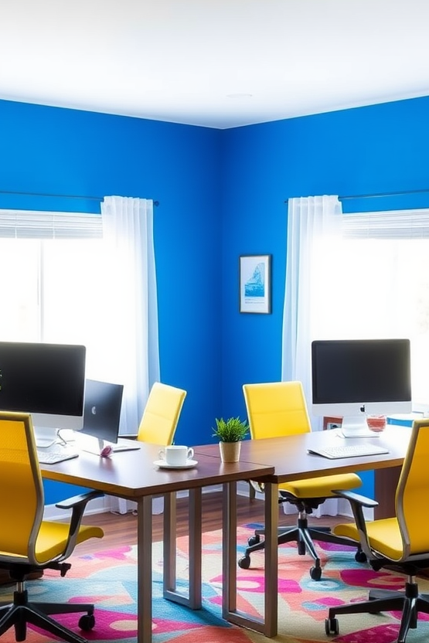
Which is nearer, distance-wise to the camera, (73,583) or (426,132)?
(73,583)

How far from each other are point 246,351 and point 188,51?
2787mm

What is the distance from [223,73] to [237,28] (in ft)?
3.00

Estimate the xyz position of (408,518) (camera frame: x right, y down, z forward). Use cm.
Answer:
(73, 75, 382)

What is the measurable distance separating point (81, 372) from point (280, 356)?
2.62m

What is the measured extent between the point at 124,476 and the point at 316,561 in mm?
1472

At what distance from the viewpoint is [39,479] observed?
3.64m

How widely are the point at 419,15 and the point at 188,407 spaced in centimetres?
360

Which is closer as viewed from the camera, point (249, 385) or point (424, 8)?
point (424, 8)

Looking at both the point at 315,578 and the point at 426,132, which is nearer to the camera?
the point at 315,578

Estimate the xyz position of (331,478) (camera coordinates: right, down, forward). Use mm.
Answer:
(586, 789, 5082)

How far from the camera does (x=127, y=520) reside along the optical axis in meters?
6.27

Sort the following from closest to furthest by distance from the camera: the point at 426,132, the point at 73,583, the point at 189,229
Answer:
the point at 73,583
the point at 426,132
the point at 189,229

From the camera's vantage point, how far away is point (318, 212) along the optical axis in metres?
6.42

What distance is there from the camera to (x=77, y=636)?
12.6 ft

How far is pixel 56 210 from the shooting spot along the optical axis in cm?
626

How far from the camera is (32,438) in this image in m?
3.59

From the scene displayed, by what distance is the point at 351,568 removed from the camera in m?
5.16

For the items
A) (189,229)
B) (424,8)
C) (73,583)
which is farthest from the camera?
(189,229)

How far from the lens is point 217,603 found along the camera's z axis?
14.9 ft

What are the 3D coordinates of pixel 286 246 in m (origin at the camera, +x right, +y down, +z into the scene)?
(0.48, -0.50, 6.79)

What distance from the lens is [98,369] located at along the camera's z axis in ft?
21.1

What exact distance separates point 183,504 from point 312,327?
150cm
